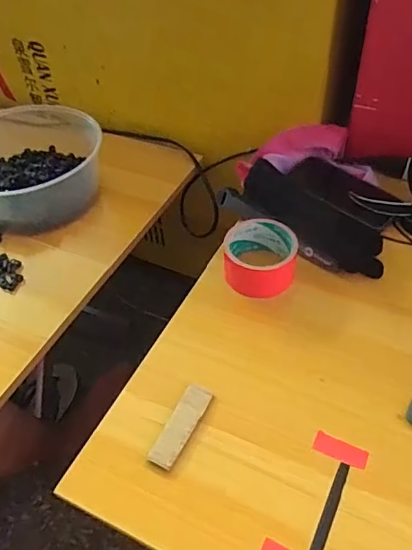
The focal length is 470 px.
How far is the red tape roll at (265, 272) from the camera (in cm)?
55.9
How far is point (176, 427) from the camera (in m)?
0.443
